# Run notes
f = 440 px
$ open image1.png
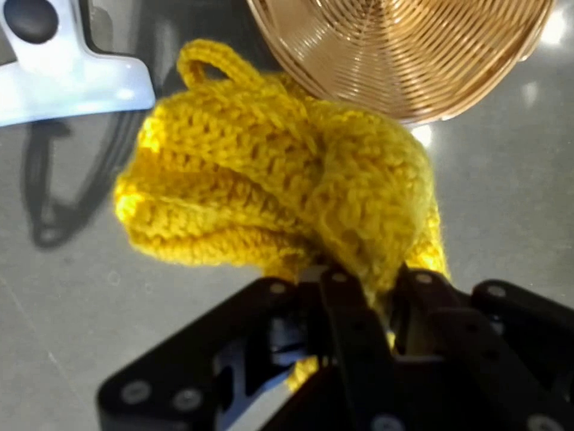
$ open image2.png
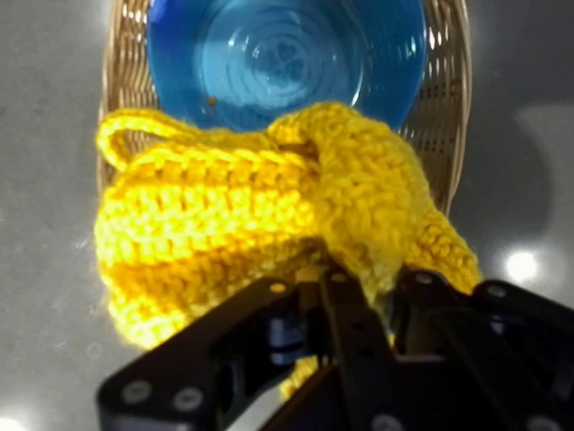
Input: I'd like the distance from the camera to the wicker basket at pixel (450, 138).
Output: 9.7 inches
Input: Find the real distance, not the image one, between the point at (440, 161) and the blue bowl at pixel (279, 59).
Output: 4.2 inches
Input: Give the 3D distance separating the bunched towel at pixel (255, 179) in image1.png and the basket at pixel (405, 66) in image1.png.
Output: 5.7 inches
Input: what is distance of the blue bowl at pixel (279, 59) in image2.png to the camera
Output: 9.2 inches
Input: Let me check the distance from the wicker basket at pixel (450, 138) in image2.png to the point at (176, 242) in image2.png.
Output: 6.7 inches
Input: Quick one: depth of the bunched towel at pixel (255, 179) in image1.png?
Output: 6.0 inches
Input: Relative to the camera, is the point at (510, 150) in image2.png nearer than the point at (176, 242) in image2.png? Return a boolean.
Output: False
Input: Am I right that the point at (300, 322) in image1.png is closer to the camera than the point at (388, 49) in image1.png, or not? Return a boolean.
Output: True
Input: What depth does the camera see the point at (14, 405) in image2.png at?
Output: 9.7 inches
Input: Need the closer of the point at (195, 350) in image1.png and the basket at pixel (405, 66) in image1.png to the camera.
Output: The point at (195, 350) in image1.png
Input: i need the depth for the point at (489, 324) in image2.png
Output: 3.9 inches
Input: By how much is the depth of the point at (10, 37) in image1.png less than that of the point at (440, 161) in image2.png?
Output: 2.1 inches
